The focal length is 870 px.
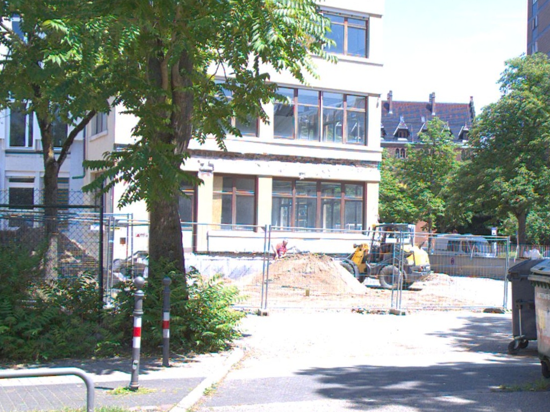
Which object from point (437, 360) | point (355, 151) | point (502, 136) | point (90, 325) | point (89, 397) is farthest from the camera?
point (502, 136)

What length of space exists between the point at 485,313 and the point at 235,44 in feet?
48.9

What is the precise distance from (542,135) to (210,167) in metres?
21.6

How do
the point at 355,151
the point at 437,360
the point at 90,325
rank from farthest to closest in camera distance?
the point at 355,151 → the point at 437,360 → the point at 90,325

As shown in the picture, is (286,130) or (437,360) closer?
(437,360)

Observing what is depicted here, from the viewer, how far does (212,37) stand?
1015cm

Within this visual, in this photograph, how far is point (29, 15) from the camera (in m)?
11.0

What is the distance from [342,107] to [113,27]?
3405cm

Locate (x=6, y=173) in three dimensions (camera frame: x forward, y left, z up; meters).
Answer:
(44.38, 13.14, 1.52)

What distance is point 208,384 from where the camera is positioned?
30.8 feet

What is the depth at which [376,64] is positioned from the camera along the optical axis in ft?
143

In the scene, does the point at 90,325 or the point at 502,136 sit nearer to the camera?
the point at 90,325

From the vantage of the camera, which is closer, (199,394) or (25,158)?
(199,394)

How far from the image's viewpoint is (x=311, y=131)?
52073mm

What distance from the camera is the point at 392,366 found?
1141 centimetres

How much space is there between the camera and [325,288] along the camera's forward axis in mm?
30709

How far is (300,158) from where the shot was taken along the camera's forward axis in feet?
138

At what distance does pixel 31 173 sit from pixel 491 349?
3464 cm

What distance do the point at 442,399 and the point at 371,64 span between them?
119 feet

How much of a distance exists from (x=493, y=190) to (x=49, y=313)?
4202 centimetres

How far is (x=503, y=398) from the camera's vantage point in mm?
8729

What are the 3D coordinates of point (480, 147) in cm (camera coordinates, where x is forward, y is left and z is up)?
(5202, -1252, 342)

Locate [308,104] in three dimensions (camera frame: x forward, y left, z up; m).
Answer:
(48.75, -1.88, 5.41)
